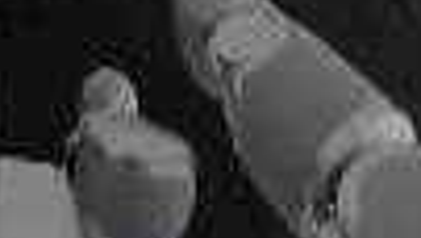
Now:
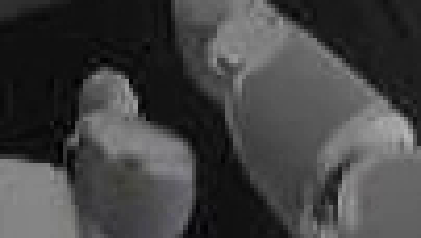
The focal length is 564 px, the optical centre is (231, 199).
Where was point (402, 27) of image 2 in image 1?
[407, 12]
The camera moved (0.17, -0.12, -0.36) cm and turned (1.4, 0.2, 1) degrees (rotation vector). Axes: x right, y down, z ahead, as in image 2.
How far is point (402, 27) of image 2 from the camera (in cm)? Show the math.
In image 1: (407, 12)
Lens distortion: too large to triangulate
Estimated depth ~ 159.5 cm
